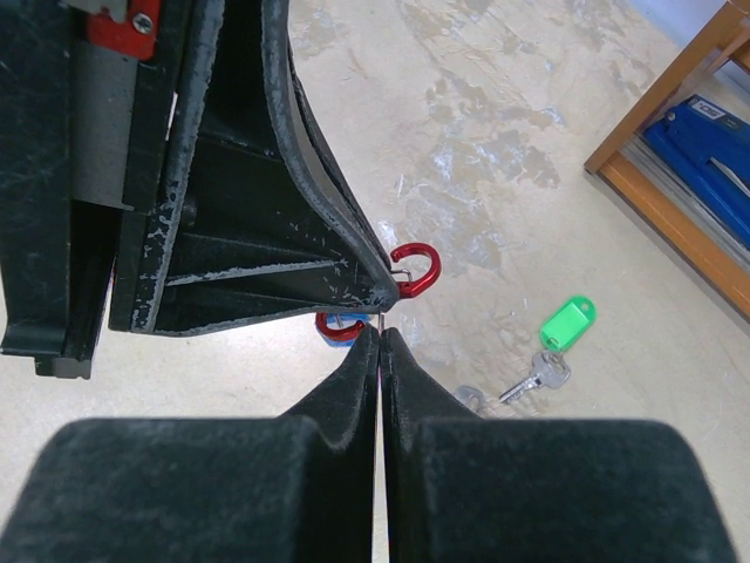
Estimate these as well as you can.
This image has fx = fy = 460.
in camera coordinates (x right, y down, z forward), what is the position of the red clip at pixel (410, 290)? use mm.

(10, 1, 164)

